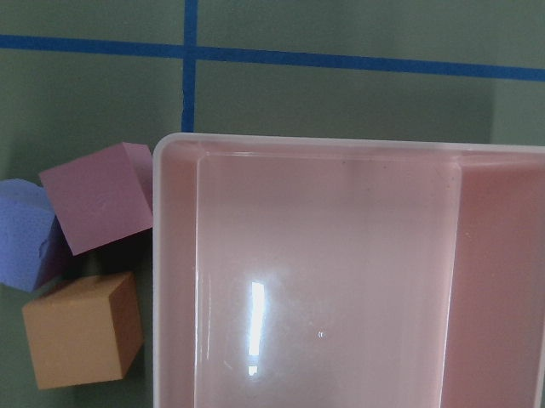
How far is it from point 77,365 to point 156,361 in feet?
0.276

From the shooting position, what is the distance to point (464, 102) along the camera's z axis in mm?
325

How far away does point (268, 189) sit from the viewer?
32.0cm

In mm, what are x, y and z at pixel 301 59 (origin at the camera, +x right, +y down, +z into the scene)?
(23, -114, 312)

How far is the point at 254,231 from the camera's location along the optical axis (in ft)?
1.063

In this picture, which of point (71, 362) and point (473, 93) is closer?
point (71, 362)

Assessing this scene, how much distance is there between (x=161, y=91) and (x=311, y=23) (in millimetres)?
130

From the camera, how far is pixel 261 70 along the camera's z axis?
0.312 metres

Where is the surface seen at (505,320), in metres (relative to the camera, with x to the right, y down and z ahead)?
(0.167, 0.085, 0.281)

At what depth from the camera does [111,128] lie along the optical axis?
310mm

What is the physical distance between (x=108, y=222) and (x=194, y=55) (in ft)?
0.475

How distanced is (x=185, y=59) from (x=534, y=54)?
11.24 inches

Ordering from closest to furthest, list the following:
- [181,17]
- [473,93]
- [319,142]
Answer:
[319,142] < [181,17] < [473,93]

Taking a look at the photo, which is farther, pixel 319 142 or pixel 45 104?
pixel 45 104

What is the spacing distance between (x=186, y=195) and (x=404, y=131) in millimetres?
184

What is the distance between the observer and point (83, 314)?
0.886ft

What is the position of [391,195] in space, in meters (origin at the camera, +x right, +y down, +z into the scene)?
(0.099, -0.006, 0.327)

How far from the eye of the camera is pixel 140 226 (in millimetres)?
262

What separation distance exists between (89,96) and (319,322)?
10.35 inches

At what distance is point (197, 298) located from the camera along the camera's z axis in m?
0.328

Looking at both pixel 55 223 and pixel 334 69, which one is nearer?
pixel 55 223

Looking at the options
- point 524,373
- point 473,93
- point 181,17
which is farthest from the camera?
point 473,93

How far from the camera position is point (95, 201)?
257mm
